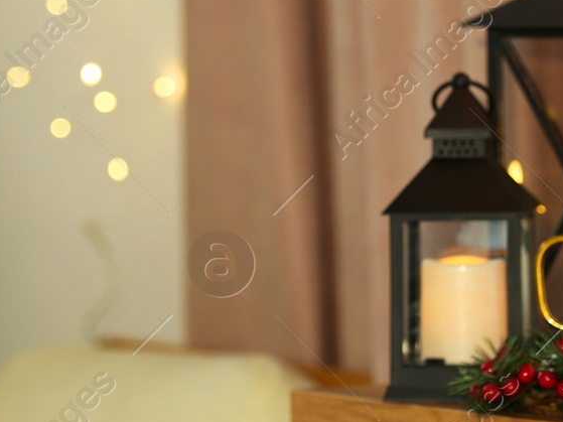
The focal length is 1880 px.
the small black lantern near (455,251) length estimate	0.24 m
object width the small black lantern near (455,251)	0.10 m
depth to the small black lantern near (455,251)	1.46 m
